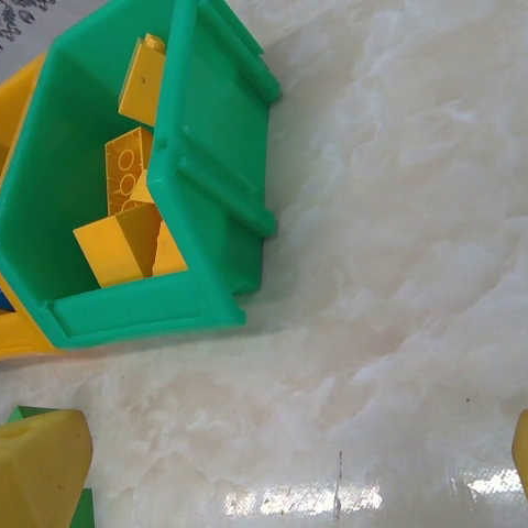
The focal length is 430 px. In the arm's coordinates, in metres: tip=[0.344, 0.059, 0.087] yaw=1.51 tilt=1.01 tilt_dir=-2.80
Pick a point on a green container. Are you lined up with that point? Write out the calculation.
Green container: at (218, 92)
Going straight down, the gripper lands at: (416, 446)
Error right in the picture ≈ -0.057 m
Error up in the picture ≈ 0.151 m
Picture right, in the arm's axes = (cos(yaw), sin(yaw)) = (cos(1.51), sin(1.51)) = (0.061, 0.998)
Picture up, in the arm's axes = (-sin(yaw), cos(yaw)) = (-0.998, 0.061)
Move = error right × picture right + error up × picture up = -0.057 × (0.061, 0.998) + 0.151 × (-0.998, 0.061) = (-0.154, -0.048) m
Target = tip + move = (0.344, 0.059) + (-0.154, -0.048) = (0.190, 0.011) m
Length of the move = √((-0.154)² + (-0.048)²) = 0.161 m
Lined up (within 0.02 m)? 0.161 ≥ 0.02, so no
